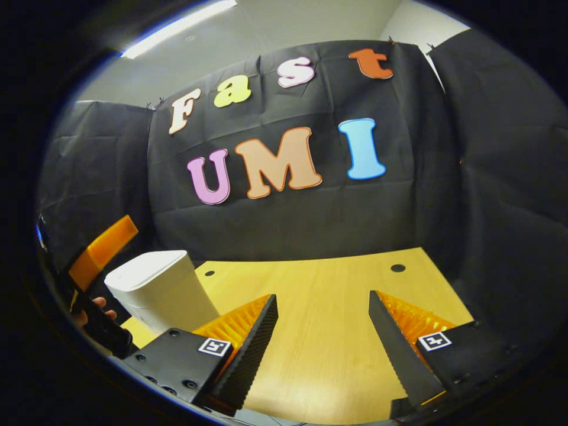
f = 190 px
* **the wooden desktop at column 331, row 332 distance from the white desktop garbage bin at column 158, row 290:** 39 cm
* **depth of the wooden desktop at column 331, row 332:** 37 cm
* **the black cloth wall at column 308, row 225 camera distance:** 84 cm
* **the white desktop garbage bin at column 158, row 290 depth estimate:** 26 cm
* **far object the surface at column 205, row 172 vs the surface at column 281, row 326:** the surface at column 205, row 172
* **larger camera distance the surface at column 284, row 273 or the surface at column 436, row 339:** the surface at column 284, row 273
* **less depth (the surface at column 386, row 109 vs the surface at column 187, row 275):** the surface at column 187, row 275
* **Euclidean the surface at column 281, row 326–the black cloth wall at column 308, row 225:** 51 cm
